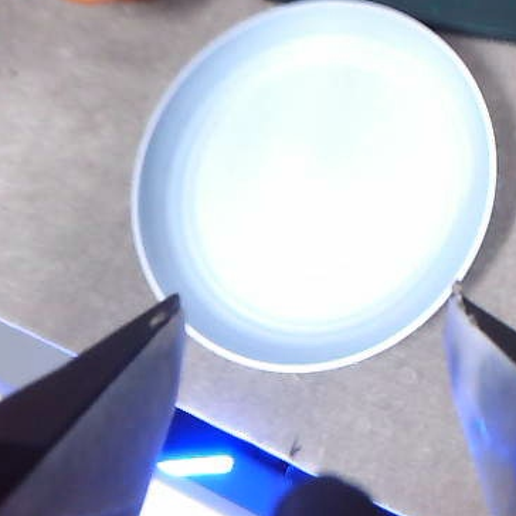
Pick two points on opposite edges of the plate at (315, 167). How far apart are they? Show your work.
True size: about 19.7 cm
Opposite edges: (203, 51), (426, 317)
Size in the image = sqrt((426 - 203)^2 + (317 - 51)^2) = 347 px
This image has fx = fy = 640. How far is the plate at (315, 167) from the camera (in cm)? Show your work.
Distance = focal length * true size / size in the image = 640 * 19.7 / 347 = 36.3 cm
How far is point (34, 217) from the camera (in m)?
0.414
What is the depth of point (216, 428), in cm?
33.9
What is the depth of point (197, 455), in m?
0.338
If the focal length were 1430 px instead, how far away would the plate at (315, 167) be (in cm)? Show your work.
Distance = focal length * true size / size in the image = 1430 * 19.7 / 347 = 81.2 cm
